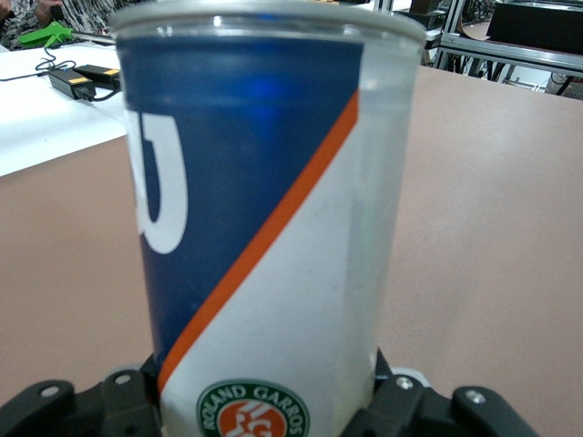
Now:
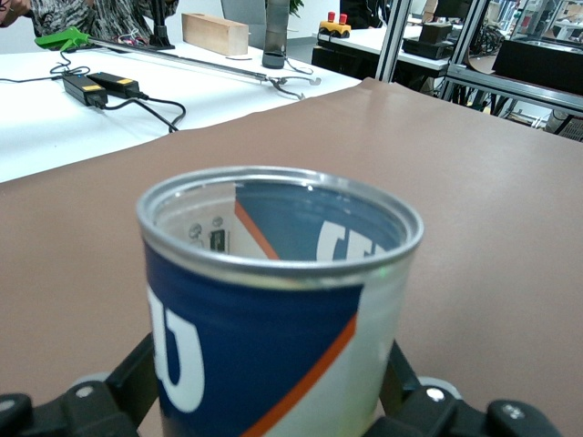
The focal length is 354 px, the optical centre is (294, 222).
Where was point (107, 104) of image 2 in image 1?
[96, 95]
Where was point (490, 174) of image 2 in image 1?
[490, 138]
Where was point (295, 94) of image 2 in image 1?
hidden
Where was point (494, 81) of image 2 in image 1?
[489, 47]
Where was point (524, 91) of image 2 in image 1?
[521, 55]
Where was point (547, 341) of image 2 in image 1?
[557, 296]
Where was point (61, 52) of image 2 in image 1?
[45, 48]
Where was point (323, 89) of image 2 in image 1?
hidden
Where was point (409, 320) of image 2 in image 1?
[415, 284]
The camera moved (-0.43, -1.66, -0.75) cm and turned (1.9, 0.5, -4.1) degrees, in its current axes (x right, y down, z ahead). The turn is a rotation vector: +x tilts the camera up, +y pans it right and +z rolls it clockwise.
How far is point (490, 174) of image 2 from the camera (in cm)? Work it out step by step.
Same point in image 1: (490, 138)
Lens distortion: small
Without the rotation = (490, 138) rotated by (-1.9, -0.5, 4.1) degrees = (490, 165)
Parallax in y = 165 − 174 = -9 px, too small to triangulate
Estimated depth ≈ 63.3 cm
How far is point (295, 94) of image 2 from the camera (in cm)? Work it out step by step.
Same point in image 1: hidden, so can't triangulate
Estimated depth ≈ 88.4 cm
